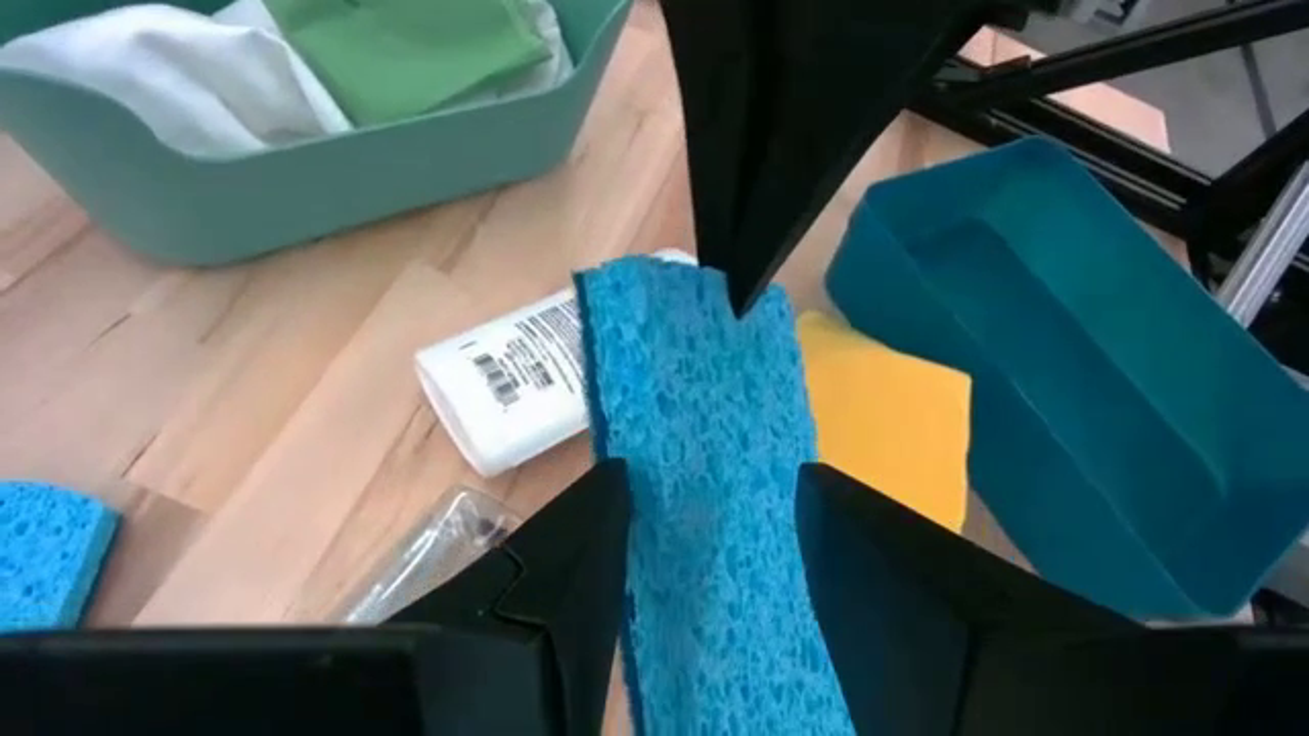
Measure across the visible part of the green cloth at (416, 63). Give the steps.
Actual size ≈ 10.9 cm
Endpoints: (307, 63), (538, 63)
Size in the image = 538 - 307 = 231 px
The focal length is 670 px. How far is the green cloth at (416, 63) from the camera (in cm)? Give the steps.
Depth = focal length × actual size / size in the image = 670 × 10.9 / 231 = 31.6 cm
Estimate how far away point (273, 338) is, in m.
0.30
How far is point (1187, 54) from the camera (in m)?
0.43
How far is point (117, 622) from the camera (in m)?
0.23
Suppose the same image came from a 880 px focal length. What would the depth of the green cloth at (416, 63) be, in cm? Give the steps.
Depth = focal length × actual size / size in the image = 880 × 10.9 / 231 = 41.5 cm
